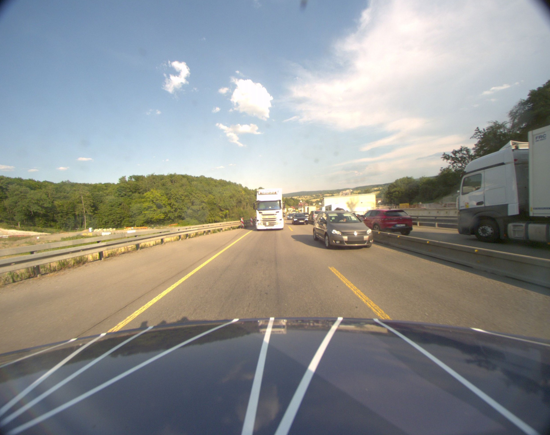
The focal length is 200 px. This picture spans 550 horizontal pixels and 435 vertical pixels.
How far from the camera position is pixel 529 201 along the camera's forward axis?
6965 millimetres

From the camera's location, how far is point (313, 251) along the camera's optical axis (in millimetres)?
8518

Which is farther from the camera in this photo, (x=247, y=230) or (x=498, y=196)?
(x=247, y=230)

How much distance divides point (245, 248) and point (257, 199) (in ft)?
29.1

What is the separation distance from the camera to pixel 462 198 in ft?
31.3

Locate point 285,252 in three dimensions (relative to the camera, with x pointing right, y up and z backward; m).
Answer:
(0.42, -1.45, -8.31)

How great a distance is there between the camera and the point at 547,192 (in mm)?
6547

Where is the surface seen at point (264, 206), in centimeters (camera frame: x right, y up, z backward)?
(-104, 103, -1910)

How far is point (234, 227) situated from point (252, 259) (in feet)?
51.6

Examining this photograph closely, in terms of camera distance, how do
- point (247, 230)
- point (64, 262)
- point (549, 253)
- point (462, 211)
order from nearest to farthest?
1. point (64, 262)
2. point (549, 253)
3. point (462, 211)
4. point (247, 230)

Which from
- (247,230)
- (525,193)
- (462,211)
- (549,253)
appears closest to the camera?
(549,253)

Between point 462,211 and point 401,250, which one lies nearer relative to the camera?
point 401,250

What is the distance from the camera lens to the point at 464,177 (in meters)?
9.42

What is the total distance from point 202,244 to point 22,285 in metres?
6.82

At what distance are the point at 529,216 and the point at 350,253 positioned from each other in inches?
233

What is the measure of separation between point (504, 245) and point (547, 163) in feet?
11.7

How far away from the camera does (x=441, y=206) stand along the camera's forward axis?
2571 inches

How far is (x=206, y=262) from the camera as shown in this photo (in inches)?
280

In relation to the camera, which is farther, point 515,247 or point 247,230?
point 247,230

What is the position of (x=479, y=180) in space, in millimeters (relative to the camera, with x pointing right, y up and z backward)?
(8835, 1604, -8857)

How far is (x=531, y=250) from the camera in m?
7.41

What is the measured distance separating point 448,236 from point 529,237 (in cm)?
429

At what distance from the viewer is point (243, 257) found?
25.1ft
